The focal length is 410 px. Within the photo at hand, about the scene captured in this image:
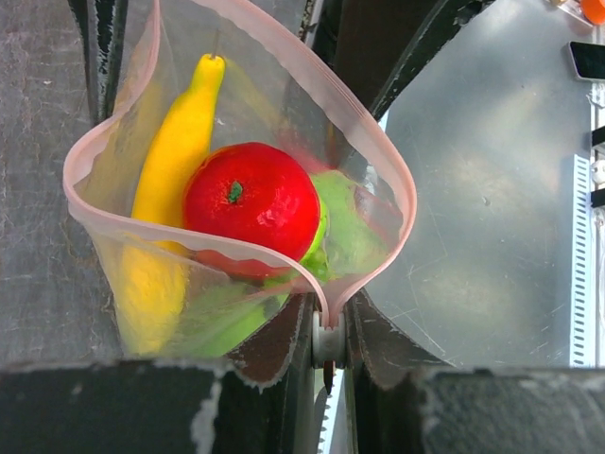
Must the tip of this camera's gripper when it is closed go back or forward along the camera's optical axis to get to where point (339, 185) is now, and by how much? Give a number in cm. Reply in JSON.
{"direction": "forward", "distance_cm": 3.5}

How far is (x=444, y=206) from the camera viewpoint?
0.526 m

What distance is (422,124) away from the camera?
0.542 meters

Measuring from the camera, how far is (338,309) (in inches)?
4.35

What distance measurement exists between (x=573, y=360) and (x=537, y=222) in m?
0.200

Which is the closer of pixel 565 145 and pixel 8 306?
pixel 8 306

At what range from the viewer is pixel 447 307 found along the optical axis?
496 mm

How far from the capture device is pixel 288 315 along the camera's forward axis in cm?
10.3

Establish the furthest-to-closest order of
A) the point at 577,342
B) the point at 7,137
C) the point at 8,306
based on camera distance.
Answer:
the point at 577,342 > the point at 7,137 > the point at 8,306

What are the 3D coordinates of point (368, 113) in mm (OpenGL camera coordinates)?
(26, 44, -159)

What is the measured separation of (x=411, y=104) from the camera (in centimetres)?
54.3

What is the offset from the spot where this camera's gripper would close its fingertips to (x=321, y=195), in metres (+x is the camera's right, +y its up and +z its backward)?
(0.000, 0.035, -0.052)

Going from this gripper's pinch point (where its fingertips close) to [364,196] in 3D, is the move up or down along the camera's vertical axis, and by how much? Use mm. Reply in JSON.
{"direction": "up", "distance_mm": 32}

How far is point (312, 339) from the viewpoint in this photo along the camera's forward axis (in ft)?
0.287

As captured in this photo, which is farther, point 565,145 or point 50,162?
point 565,145

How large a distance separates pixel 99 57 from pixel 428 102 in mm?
509

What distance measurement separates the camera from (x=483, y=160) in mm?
562

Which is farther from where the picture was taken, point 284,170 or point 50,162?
point 50,162

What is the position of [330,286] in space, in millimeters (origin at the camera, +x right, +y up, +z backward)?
(9, -18, -128)

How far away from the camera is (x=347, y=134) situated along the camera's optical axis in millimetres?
169

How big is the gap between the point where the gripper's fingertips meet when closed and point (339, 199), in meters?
0.050

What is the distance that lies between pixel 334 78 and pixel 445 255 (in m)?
0.394

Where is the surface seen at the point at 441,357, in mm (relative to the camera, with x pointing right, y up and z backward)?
(169, -158, -480)

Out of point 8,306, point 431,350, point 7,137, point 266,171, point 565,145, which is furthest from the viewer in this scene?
point 565,145

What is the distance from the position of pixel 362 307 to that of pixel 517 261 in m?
0.524

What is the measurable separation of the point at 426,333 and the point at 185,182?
0.368 m

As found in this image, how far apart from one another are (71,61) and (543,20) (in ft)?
2.352
